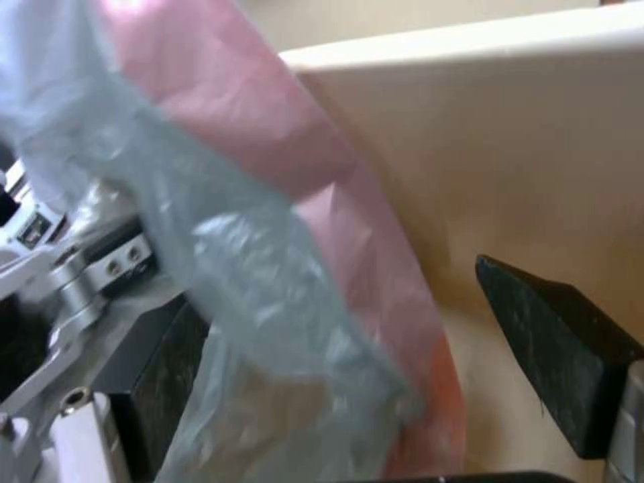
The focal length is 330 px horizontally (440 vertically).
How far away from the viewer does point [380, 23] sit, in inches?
13.3

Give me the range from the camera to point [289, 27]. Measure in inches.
15.2

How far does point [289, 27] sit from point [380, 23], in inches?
4.5

